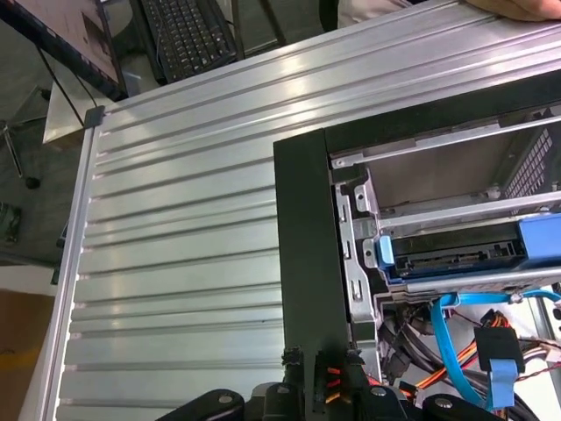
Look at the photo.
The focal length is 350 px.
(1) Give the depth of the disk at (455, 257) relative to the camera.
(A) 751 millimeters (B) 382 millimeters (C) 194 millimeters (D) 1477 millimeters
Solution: C
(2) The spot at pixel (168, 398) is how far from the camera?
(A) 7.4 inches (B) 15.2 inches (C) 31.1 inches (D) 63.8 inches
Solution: B
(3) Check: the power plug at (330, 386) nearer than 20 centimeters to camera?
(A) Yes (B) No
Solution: A
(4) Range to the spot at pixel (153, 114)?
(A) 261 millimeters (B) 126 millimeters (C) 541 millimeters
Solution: C
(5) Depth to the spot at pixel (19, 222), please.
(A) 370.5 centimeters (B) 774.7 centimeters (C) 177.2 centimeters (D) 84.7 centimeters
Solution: C
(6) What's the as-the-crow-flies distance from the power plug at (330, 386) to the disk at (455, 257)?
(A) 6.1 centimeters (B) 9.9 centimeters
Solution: B
